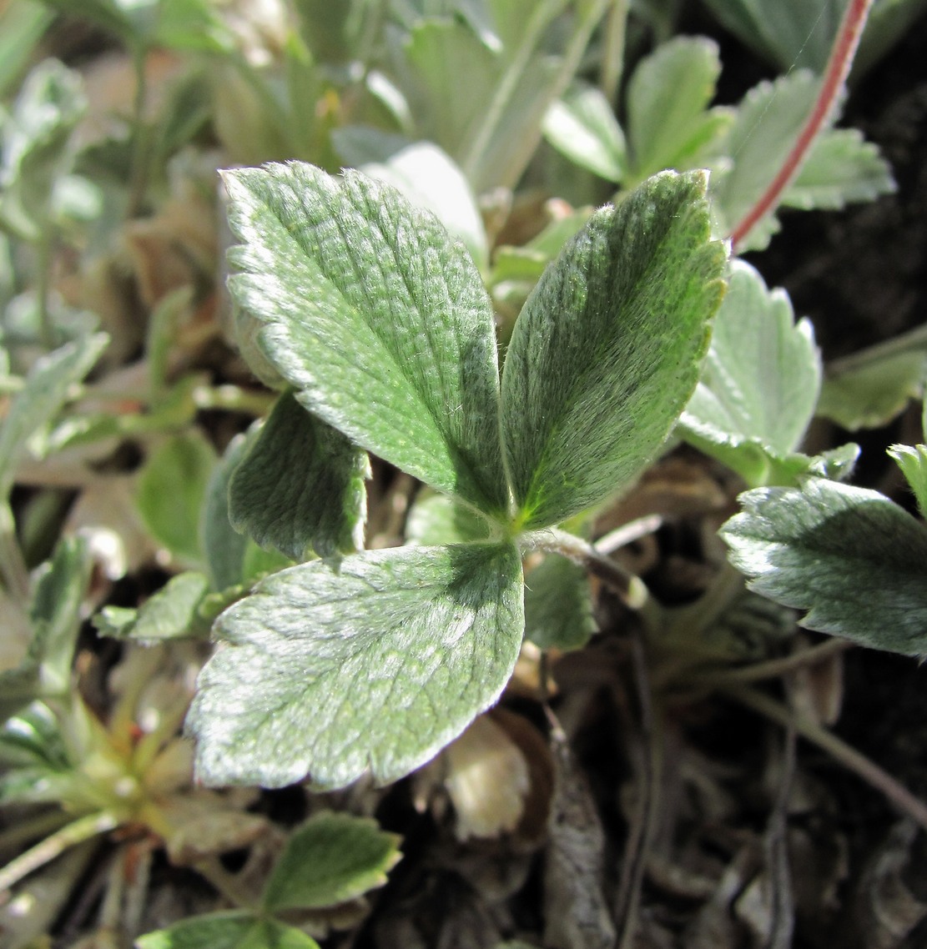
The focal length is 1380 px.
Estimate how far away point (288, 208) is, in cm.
9.1
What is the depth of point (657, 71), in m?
0.14
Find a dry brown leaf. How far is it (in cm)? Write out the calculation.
Position in the image: (486, 780)
Edge pixels: (482, 715), (488, 836)
Size in the image = √((488 − 482)² + (836 − 715)²) = 121 px
Real size ≈ 1.1 cm
Depth = focal length × real size / size in the image = 1380 × 1.1 / 121 = 12.5 cm
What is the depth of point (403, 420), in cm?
9.3
